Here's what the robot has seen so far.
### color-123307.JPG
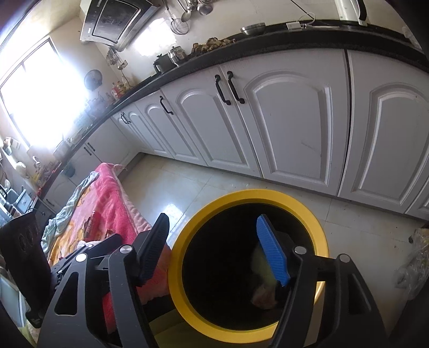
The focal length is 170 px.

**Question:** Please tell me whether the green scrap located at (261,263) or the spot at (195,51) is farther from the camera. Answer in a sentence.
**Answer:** Measured from the camera, the farther of the green scrap located at (261,263) and the spot at (195,51) is the spot at (195,51).

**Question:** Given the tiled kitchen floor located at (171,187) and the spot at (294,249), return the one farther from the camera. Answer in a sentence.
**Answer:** Between the tiled kitchen floor located at (171,187) and the spot at (294,249), the object deeper in the scene is the tiled kitchen floor located at (171,187).

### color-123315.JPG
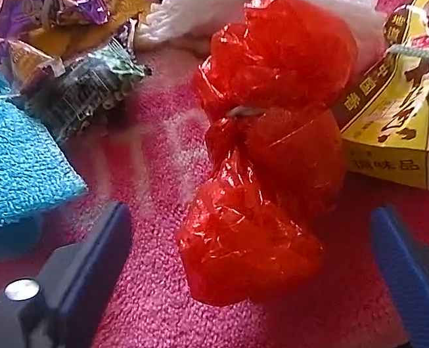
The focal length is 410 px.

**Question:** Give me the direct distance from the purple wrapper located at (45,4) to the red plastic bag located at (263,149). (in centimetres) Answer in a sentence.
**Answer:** The Euclidean distance from the purple wrapper located at (45,4) to the red plastic bag located at (263,149) measures 20.1 cm.

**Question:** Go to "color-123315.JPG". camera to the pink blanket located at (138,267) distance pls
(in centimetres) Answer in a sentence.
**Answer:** Looking through the camera, the pink blanket located at (138,267) is about 16.1 cm away.

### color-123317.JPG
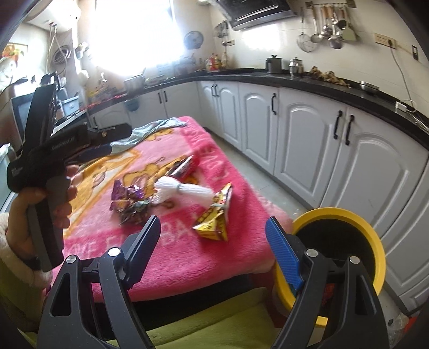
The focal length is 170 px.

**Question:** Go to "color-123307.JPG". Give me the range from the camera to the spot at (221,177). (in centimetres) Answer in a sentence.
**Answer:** As far as I can tell, the spot at (221,177) is 112.1 cm from the camera.

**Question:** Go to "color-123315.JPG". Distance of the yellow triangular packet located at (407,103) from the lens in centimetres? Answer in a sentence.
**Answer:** The yellow triangular packet located at (407,103) appears at a camera distance of 14.0 cm.

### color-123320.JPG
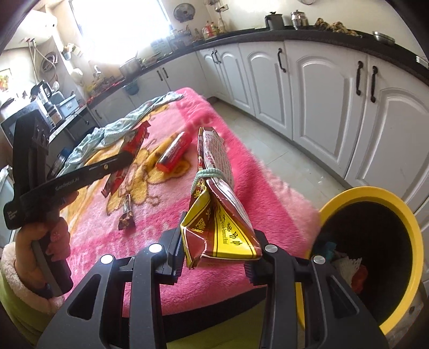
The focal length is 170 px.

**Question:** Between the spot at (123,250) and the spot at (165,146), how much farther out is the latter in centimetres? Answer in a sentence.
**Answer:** Seen from the camera, the spot at (165,146) lies further off than the spot at (123,250) by about 13.8 cm.

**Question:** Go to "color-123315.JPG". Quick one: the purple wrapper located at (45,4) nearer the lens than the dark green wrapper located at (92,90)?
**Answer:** nope

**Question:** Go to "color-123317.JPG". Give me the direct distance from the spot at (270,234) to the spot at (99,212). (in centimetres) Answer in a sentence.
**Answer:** Measured in 3D, the distance from the spot at (270,234) to the spot at (99,212) is 39.4 cm.

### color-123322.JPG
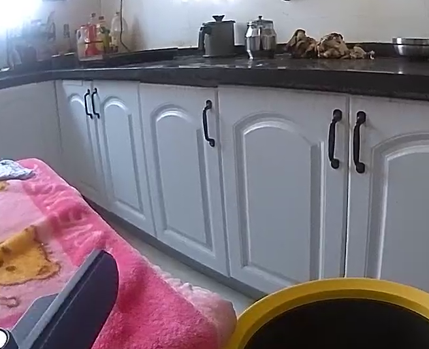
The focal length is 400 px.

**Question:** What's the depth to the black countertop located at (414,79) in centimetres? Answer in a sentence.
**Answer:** The distance from the camera to the black countertop located at (414,79) comes out to 63.0 cm.

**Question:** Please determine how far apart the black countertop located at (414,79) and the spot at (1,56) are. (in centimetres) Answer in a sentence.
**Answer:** The vector from the black countertop located at (414,79) to the spot at (1,56) has a length of 229.1 cm.

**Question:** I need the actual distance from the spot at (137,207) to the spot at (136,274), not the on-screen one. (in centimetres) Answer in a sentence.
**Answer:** The 3D distance between the spot at (137,207) and the spot at (136,274) comes to 115.7 cm.

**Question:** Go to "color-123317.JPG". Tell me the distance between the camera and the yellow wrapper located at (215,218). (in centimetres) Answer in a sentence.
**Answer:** The distance between the lens and the yellow wrapper located at (215,218) is 24.4 cm.

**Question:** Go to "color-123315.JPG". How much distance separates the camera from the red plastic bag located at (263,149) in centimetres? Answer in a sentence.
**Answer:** The scene depth at the red plastic bag located at (263,149) is 12.9 cm.

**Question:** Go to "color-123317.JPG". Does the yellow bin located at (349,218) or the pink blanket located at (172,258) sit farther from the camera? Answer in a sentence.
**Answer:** Of the yellow bin located at (349,218) and the pink blanket located at (172,258), the one sitting further away is the yellow bin.

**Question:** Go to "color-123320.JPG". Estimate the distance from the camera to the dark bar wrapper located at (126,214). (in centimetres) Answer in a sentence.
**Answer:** In camera coordinates, the dark bar wrapper located at (126,214) has a depth of 25.1 cm.

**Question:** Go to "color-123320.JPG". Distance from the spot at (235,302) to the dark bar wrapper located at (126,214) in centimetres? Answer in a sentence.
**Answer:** Between the dark bar wrapper located at (126,214) and the spot at (235,302), the distance is 22.3 cm.

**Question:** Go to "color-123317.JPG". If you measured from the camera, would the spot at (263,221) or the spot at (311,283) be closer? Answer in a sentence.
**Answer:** Comparing how far the spot at (263,221) and the spot at (311,283) are from the camera, the nearer is the spot at (311,283).

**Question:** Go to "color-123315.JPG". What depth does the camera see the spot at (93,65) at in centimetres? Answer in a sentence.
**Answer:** The image puts the spot at (93,65) at a depth of 19.3 cm.

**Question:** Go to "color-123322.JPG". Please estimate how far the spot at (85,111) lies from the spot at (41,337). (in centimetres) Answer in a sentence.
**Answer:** Going straight from the spot at (85,111) to the spot at (41,337) covers 174.4 cm.

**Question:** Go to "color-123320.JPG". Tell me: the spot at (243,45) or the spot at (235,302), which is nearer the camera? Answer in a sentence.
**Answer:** For the spot at (243,45) versus the spot at (235,302), closer to the camera is the spot at (235,302).

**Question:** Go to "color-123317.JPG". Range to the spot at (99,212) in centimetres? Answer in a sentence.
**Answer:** The camera is separated from the spot at (99,212) by 33.1 cm.

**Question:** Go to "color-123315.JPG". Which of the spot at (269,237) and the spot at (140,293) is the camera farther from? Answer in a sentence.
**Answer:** Between the spot at (269,237) and the spot at (140,293), the greater distance from the camera belongs to the spot at (140,293).

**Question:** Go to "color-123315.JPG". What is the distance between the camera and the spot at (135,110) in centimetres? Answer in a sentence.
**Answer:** The spot at (135,110) is at a depth of 20.5 cm.

